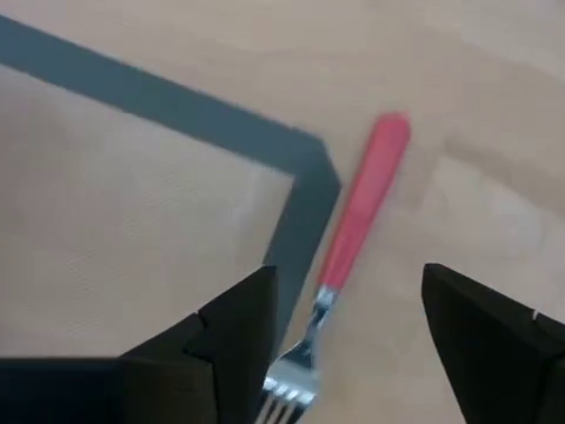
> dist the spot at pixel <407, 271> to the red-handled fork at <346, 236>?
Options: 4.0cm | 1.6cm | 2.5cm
4.0cm
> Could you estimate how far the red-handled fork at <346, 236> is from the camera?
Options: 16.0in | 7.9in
7.9in
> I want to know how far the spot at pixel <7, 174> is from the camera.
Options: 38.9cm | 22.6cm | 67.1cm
22.6cm
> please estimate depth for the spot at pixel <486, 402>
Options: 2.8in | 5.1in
2.8in
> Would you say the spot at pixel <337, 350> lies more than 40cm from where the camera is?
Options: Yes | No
No
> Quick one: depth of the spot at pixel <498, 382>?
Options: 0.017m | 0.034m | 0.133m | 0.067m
0.067m
